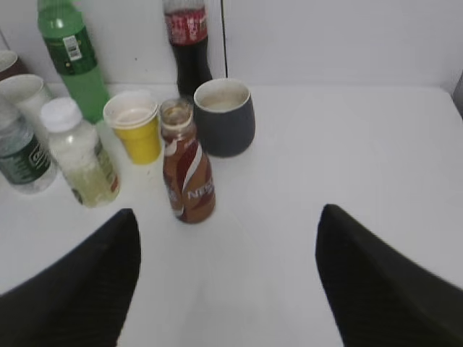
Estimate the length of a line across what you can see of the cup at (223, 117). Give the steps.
Physical size ≈ 11.0 cm
Endpoints: (218, 79), (230, 156)
Size in pixels = √((230 - 218)² + (156 - 79)²) = 78 px
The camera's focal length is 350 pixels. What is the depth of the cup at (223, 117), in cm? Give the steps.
Depth = focal length · physical size / size in pixels = 350 · 11.0 / 78 = 49.4 cm
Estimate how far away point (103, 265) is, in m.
0.09
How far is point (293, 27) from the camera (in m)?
0.55
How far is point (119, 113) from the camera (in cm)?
49.5
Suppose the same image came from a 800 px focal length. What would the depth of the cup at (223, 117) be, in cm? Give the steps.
Depth = focal length · physical size / size in pixels = 800 · 11.0 / 78 = 112.8 cm
